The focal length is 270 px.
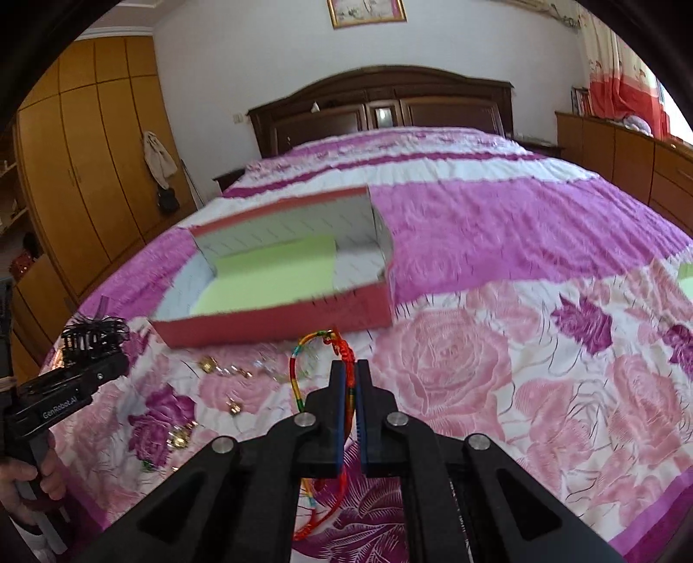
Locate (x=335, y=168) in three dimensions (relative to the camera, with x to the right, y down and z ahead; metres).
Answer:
(-0.044, -0.487, 0.888)

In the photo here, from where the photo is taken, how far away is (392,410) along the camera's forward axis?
0.08 metres

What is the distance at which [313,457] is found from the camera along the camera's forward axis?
0.06 m

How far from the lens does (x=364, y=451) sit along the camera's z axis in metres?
0.06

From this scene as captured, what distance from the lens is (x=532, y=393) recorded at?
0.14 meters

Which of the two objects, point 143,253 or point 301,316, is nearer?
point 301,316

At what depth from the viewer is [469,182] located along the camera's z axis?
0.53 m

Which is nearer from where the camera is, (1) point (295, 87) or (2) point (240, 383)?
(2) point (240, 383)

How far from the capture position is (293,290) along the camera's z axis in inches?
12.16

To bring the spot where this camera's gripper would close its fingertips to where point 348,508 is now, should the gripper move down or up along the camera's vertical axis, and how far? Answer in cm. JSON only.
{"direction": "down", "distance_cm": 8.5}

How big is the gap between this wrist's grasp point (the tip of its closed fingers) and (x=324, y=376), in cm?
8.6

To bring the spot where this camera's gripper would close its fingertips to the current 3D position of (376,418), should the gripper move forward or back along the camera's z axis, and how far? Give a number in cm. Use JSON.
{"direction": "back", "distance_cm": 5.4}

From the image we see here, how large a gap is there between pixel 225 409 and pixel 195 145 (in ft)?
8.47

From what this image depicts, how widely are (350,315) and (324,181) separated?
23.24 inches

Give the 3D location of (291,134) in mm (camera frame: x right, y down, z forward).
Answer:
(-417, -1247, 1677)

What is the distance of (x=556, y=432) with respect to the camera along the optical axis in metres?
0.12

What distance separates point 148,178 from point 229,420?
7.816ft

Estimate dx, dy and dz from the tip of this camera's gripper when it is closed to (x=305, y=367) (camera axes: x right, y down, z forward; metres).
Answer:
(-0.037, 0.020, 0.091)

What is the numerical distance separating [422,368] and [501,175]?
64.1 cm

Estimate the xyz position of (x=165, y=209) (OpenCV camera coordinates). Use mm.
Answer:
(-1556, -783, 1780)

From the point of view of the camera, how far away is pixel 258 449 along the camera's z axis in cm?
6.3

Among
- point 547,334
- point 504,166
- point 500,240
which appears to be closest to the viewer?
point 547,334

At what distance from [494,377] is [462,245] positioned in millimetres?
187

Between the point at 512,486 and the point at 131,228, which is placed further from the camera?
the point at 131,228

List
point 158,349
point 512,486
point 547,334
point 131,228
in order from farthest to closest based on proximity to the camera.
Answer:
1. point 131,228
2. point 158,349
3. point 547,334
4. point 512,486

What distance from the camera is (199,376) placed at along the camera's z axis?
0.23 meters

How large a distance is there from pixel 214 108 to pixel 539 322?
8.353ft
